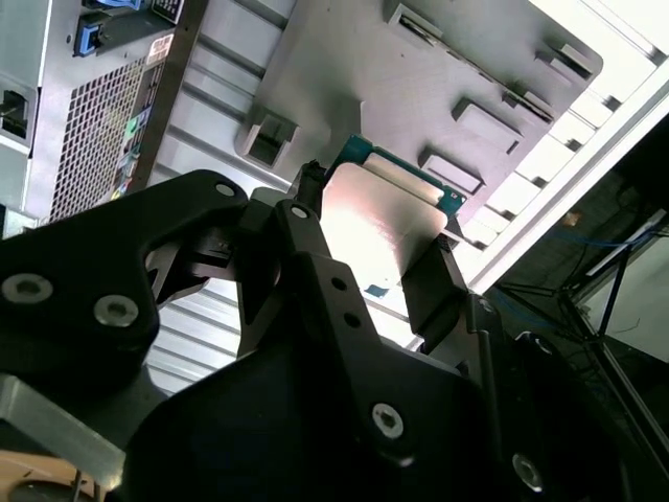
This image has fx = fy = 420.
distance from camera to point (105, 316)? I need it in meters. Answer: 0.065 meters.
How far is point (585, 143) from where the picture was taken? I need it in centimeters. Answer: 34.4 centimeters.
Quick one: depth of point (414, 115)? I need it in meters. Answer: 0.329 meters.
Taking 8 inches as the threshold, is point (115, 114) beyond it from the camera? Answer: Yes.
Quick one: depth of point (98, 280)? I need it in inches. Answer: 2.8 inches.
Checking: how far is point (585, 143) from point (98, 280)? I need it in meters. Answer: 0.383 meters.
